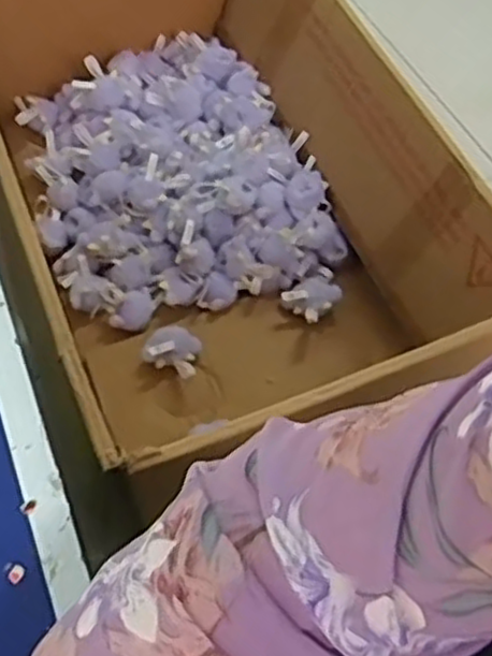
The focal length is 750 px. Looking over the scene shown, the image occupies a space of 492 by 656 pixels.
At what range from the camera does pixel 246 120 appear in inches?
41.26

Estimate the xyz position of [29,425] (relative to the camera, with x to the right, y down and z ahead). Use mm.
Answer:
(-114, 50, 398)

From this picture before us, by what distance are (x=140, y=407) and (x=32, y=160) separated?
395mm

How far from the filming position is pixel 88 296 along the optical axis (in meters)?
0.983

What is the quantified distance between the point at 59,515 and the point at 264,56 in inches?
32.81

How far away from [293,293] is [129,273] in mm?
222

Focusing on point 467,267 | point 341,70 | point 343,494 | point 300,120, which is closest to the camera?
point 343,494

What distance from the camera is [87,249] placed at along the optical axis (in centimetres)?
98.4

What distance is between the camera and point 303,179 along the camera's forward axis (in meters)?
0.994

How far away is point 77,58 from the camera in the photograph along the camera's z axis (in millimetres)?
1110

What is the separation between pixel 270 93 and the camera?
1.071m

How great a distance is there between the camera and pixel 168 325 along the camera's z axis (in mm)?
966

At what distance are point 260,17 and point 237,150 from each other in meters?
0.203

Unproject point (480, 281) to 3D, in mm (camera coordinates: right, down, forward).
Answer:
(256, -53, 830)

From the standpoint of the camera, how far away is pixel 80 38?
108.5cm

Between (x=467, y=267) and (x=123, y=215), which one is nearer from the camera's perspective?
(x=467, y=267)

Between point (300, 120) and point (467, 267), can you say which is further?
point (300, 120)

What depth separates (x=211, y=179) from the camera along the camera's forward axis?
1.007 meters

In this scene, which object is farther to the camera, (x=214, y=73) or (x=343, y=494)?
(x=214, y=73)

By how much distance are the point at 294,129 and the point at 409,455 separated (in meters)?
0.836

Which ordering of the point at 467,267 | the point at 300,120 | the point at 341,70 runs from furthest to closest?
1. the point at 300,120
2. the point at 341,70
3. the point at 467,267

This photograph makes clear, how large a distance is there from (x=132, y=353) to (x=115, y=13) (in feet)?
1.695

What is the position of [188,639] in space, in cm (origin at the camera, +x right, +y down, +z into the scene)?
(-2.2, 11.6, 29.8)
